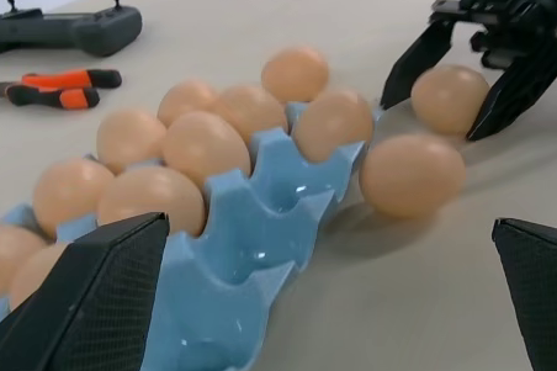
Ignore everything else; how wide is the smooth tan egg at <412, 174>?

~2.0 in

